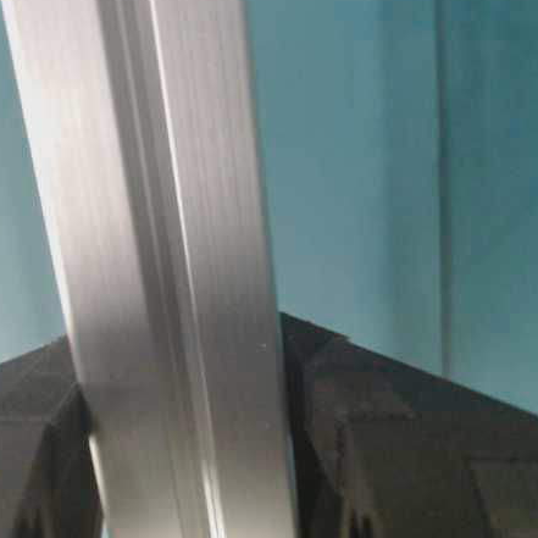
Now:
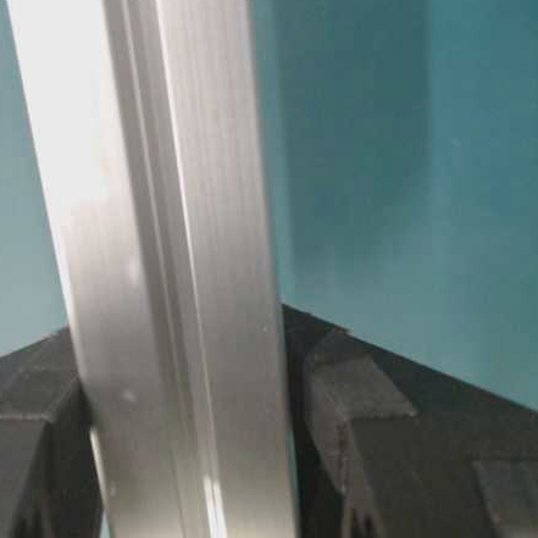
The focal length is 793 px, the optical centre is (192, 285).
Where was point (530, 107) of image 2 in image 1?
[388, 89]
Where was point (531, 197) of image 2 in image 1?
[394, 143]
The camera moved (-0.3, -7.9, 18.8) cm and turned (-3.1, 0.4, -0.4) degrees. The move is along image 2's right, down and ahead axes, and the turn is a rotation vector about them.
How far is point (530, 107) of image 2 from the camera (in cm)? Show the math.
Same point in image 1: (388, 89)
Lens distortion: small
Without the rotation = (388, 89) rotated by (3.1, -0.4, 0.4) degrees = (387, 45)
Disparity in x = 387 - 530 = -143 px
Pixels from centre = 387 - 192 = 195 px
Depth = (focal length * move right - pixels from centre * move ahead) / disparity = (793 * (-0.3) - 195 * 18.8) / (-143) = (-237.9 - 3666) / (-143) = -3903.9 / (-143) = 27.3 cm
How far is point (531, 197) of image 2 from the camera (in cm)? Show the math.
Same point in image 1: (394, 143)
Lens distortion: small
Without the rotation = (394, 143) rotated by (3.1, -0.4, 0.4) degrees = (391, 100)
Disparity in x = 391 - 531 = -140 px
Pixels from centre = 391 - 192 = 199 px
Depth = (focal length * move right - pixels from centre * move ahead) / disparity = (793 * (-0.3) - 199 * 18.8) / (-140) = (-237.9 - 3741.2) / (-140) = -3979.1 / (-140) = 28.4 cm
